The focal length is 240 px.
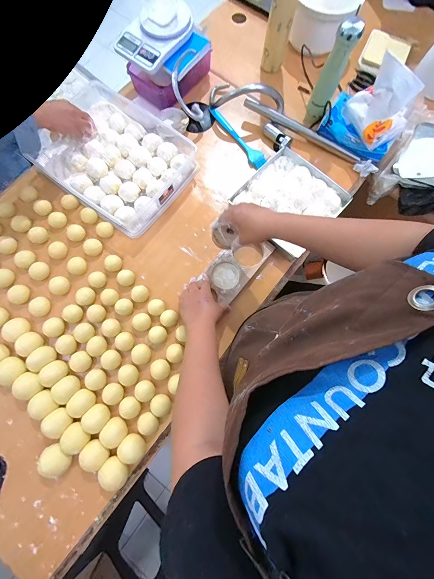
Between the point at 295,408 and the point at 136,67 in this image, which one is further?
the point at 136,67

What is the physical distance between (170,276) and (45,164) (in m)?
0.450

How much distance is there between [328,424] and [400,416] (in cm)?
4.3

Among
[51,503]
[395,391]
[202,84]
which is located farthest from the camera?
[202,84]

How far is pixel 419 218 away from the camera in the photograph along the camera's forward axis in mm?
671

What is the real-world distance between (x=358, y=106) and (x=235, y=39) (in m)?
0.481

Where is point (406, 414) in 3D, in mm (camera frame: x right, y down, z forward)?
(119, 78, 152)

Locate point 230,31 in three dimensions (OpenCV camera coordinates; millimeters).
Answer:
(44, -825, 777)

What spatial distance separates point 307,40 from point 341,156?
0.346 m

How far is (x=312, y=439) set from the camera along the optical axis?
0.519 ft

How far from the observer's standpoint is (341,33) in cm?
51.7

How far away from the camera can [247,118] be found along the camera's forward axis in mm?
704

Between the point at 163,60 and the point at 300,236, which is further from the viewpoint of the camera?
the point at 163,60

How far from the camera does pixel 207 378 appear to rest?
35.9 cm

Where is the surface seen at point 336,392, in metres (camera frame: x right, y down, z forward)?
(0.087, 0.075, 0.176)

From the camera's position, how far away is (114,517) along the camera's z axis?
31.60 inches

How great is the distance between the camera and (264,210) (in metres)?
0.441

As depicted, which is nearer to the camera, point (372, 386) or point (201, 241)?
point (372, 386)

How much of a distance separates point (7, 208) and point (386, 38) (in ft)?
3.819

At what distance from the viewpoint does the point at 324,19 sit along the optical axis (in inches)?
25.59

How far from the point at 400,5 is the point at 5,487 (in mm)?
1725

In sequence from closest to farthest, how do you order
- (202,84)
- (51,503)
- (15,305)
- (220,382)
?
(220,382) < (51,503) < (15,305) < (202,84)

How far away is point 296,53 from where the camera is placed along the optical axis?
0.749 meters
